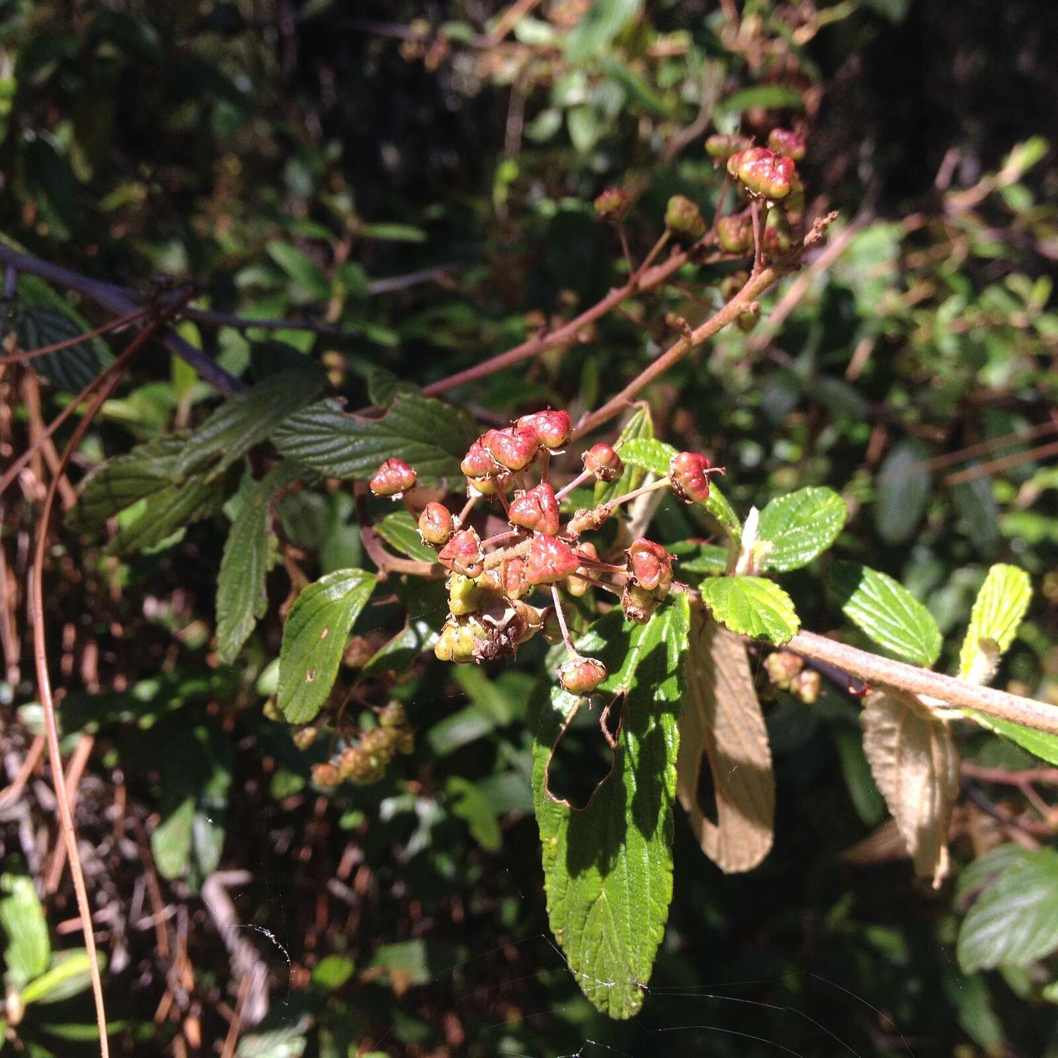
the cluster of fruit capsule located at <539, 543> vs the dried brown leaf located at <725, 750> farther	dried brown leaf
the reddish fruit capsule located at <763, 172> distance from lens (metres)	0.141
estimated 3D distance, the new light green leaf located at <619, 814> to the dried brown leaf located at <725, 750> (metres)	0.023
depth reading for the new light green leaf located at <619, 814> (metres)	0.140
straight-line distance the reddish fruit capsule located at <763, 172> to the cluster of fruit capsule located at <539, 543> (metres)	0.054
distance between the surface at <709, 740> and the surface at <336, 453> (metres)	0.064
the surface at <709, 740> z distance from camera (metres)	0.157
